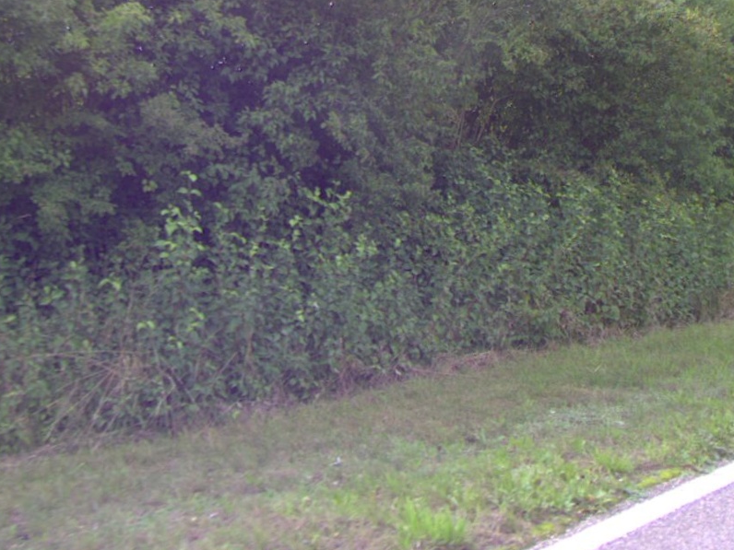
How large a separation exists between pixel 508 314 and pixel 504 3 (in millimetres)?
3473

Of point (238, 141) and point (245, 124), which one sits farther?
point (245, 124)

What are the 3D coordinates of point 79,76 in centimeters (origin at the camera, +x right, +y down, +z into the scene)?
(-215, -143, 656)

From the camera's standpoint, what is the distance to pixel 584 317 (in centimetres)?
951

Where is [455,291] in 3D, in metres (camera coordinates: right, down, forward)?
(0.75, 0.13, 8.60)

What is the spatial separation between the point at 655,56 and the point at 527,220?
4008mm

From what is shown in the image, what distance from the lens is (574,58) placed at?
40.6 ft

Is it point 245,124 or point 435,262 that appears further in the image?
point 435,262

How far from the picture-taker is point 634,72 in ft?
42.6

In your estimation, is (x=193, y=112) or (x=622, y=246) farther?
(x=622, y=246)

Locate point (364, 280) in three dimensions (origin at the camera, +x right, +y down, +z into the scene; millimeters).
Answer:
(-47, 42, 8126)

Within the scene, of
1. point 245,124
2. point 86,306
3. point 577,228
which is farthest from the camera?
point 577,228

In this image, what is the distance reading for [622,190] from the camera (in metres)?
12.6

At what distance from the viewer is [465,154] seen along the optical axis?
10.8 metres

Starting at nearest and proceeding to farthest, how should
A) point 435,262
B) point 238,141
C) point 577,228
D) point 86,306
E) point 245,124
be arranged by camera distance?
point 86,306
point 238,141
point 245,124
point 435,262
point 577,228

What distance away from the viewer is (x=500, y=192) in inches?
422

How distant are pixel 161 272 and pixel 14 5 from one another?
2045 millimetres

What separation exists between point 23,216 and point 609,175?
8.31 m

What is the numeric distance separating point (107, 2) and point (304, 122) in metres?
1.95

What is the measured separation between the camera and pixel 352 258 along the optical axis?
281 inches

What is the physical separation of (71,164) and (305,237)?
7.13ft

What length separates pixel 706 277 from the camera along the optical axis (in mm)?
11203

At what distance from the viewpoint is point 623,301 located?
9933 mm
